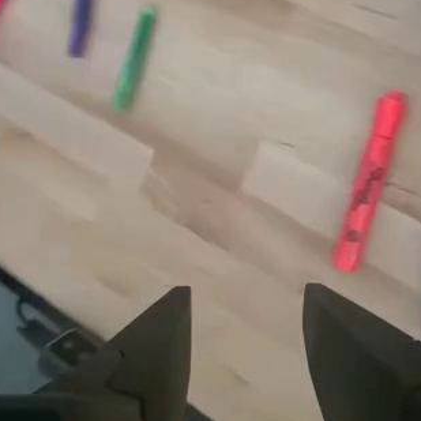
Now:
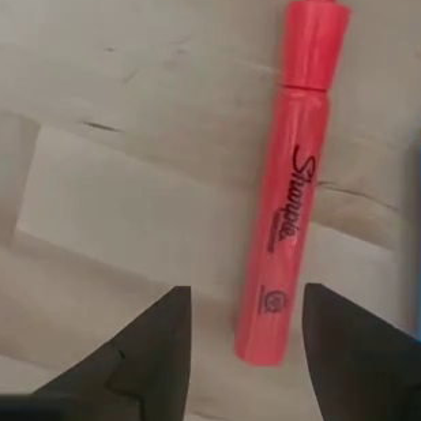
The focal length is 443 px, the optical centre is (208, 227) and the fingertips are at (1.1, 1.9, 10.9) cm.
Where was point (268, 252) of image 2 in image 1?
[353, 210]
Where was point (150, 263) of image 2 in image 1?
[298, 212]
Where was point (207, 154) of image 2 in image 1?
[335, 162]
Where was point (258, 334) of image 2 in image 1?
[343, 252]
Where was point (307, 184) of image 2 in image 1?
[376, 181]
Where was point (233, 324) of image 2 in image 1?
[332, 248]
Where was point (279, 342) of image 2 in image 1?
[355, 259]
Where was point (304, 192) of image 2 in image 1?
[373, 184]
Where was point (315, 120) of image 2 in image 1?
[384, 151]
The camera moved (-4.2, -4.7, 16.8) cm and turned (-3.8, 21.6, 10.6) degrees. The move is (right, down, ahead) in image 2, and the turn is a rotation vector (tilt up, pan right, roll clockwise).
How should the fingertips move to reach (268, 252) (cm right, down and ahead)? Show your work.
In image 1: (353, 210)
Lens distortion: small
Corrected for the turn = (353, 210) rotated by (3.8, -21.6, -10.6) degrees = (174, 172)
Parallax in x = 174 - 268 = -94 px
Pixels from centre = 174 - 208 = -34 px
Depth = (focal length * move right - pixels from centre * move ahead) / parallax = (443 * (-4.2) - (-34) * 16.8) / (-94) = (-1860.6 - (-571.2)) / (-94) = -1289.4 / (-94) = 13.7 cm
Right of the camera = (x - centre x) * depth / focal length = (268 - 208) * 13.7 / 443 = 1.9 cm
Down from the camera = (y - centre y) * depth / focal length = (252 - 227) * 13.7 / 443 = 0.8 cm
From the fingertips = (right, down, depth) - fingertips = (1.9, 0.8, 13.7) - (1.1, 1.9, 10.9) = (0.8, -1.1, 2.8) cm
Between the fingers? no
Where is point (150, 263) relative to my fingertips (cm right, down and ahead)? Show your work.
In image 1: (298, 212)
Lens distortion: small
Corrected for the turn = (298, 212) rotated by (3.8, -21.6, -10.6) degrees = (123, 182)
Parallax in y = 182 - 263 = -81 px
Pixels from centre = 182 - 227 = -45 px
Depth = (focal length * move down - pixels from centre * move ahead) / parallax = (443 * (-4.7) - (-45) * 16.8) / (-81) = (-2082.1 - (-756)) / (-81) = -1326.1 / (-81) = 16.4 cm
Right of the camera = (x - centre x) * depth / focal length = (150 - 208) * 16.4 / 443 = -2.1 cm
Down from the camera = (y - centre y) * depth / focal length = (263 - 227) * 16.4 / 443 = 1.3 cm
From the fingertips = (right, down, depth) - fingertips = (-2.1, 1.3, 16.4) - (1.1, 1.9, 10.9) = (-3.2, -0.6, 5.5) cm
Between the fingers? no
